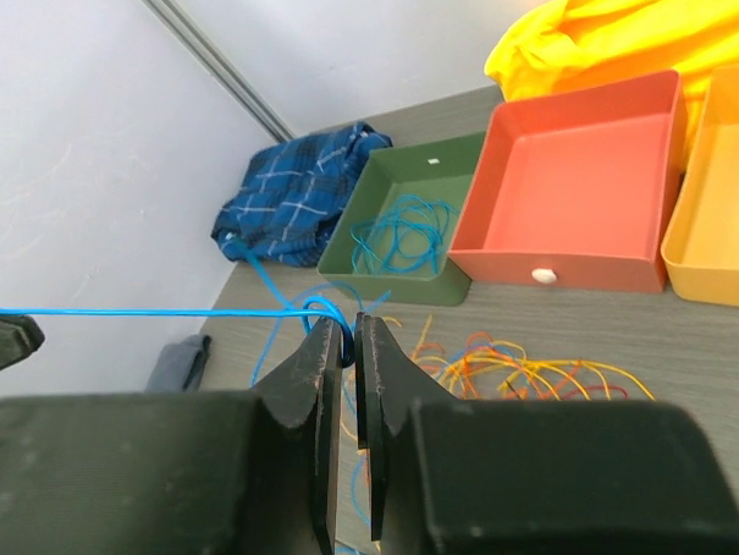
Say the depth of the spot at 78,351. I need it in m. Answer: 0.717 m.
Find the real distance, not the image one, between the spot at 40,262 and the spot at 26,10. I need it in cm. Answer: 34.9 cm.
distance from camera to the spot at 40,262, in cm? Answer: 67.3 cm.
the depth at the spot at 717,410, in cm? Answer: 34.0 cm.
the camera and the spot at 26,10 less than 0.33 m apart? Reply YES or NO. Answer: NO.
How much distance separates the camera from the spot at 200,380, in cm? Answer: 71.0 cm.
